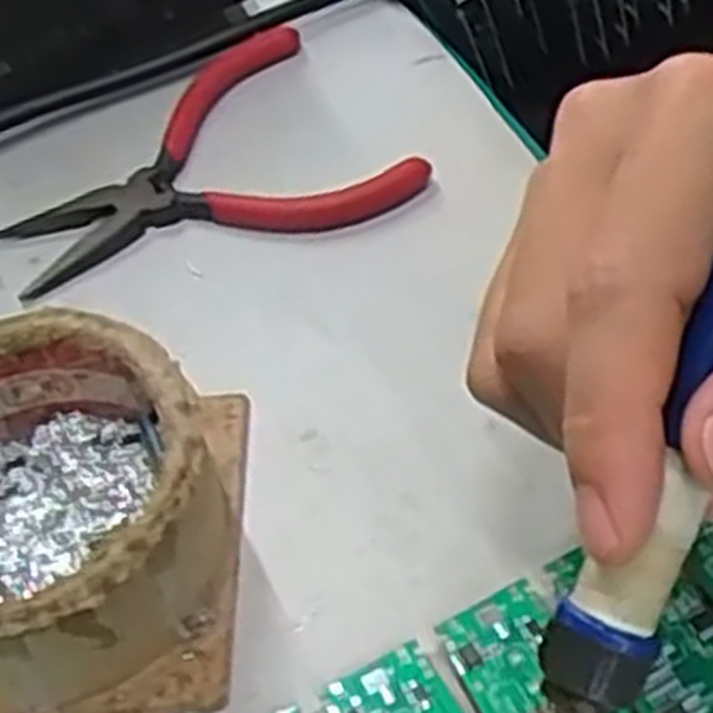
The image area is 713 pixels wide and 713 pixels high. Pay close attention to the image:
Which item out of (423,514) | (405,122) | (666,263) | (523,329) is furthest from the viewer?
(405,122)

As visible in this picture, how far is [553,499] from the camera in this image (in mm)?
291

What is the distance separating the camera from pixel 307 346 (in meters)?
0.33

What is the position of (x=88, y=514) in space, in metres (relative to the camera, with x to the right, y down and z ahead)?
(-0.065, 0.038, 0.290)

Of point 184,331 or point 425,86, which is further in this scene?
point 425,86

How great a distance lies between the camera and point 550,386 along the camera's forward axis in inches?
8.53

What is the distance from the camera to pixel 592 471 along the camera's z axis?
0.20 meters

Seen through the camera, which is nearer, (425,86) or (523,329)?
(523,329)

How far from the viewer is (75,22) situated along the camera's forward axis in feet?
1.27

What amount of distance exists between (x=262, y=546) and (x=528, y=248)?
0.364 feet

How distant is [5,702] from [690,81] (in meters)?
0.20

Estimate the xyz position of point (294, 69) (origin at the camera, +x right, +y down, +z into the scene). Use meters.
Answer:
(-0.021, -0.099, 0.405)

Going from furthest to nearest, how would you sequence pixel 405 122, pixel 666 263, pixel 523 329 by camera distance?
pixel 405 122 → pixel 523 329 → pixel 666 263

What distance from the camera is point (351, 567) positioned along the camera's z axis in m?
0.29

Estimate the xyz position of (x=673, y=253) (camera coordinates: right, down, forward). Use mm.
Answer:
(54, -17, 197)

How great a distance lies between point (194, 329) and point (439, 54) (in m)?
0.14

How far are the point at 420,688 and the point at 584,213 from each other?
0.11 meters

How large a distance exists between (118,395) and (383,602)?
0.09 metres

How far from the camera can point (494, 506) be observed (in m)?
0.29

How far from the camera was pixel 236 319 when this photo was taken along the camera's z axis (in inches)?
13.27

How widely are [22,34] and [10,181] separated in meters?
0.05

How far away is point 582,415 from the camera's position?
7.81 inches
